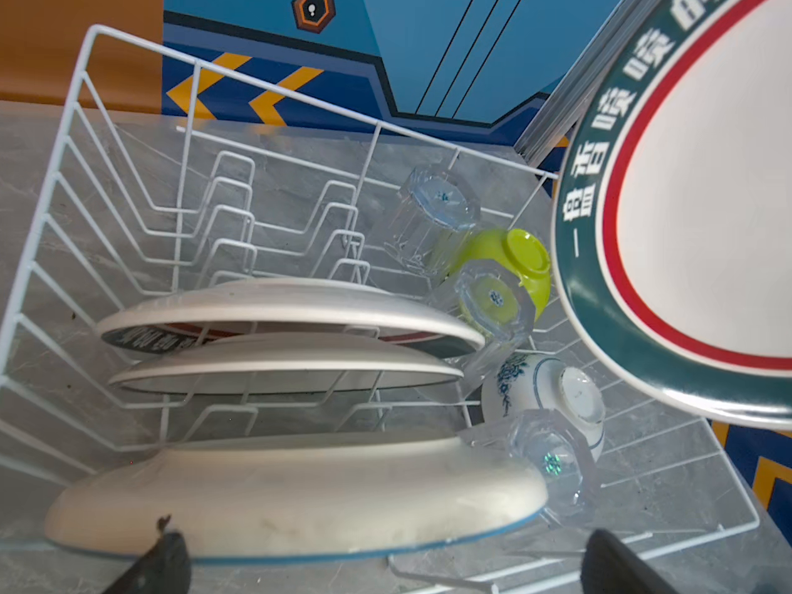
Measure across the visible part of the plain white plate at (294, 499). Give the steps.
Actual size ≈ 15.6 cm
Opposite edges: (48, 512), (545, 484)
Apparent size = √((545 - 48)² + (512 - 484)²) = 498 px
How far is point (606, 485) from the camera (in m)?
0.416
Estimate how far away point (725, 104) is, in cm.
13.0
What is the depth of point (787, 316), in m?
0.161
